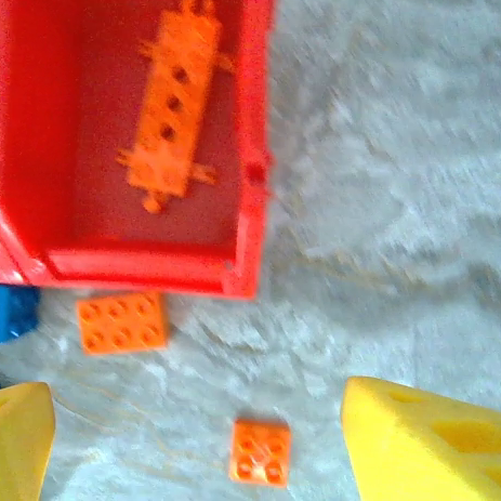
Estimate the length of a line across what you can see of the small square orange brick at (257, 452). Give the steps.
True size ≈ 3.2 cm
Endpoints: (232, 450), (289, 456)
Size in the image = sqrt((289 - 232)^2 + (456 - 450)^2) = 57 px
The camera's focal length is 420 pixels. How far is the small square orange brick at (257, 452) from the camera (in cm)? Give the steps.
Depth = focal length * true size / size in the image = 420 * 3.2 / 57 = 23.6 cm
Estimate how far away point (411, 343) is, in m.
0.23
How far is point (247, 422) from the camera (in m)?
0.24
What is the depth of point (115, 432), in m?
0.26
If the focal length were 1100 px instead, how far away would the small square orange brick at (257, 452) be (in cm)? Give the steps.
Depth = focal length * true size / size in the image = 1100 * 3.2 / 57 = 61.8 cm
